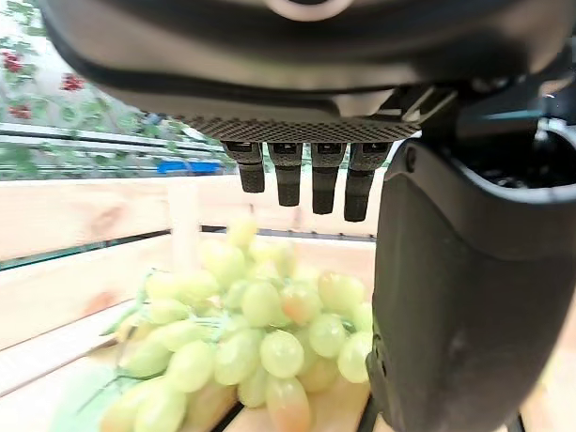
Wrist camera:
What's the depth of the spot at pixel (446, 422) in this frame? A rough figure will do. -> 7 cm, roughly.
Estimate depth: the spot at pixel (207, 364). A rough figure will do. -> 14 cm from the camera.
the spot at pixel (417, 383) or the spot at pixel (237, 406) nearer to camera -> The spot at pixel (417, 383) is the nearer one.
Find the depth of the spot at pixel (537, 378). A rough figure will do. -> That's 6 cm.
